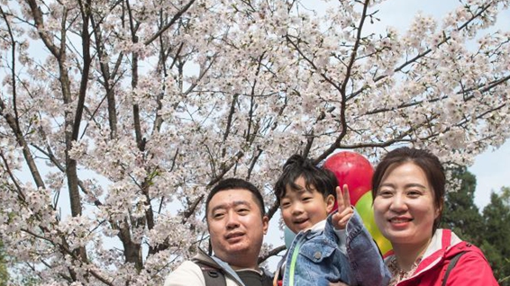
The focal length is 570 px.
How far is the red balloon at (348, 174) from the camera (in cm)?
294.5
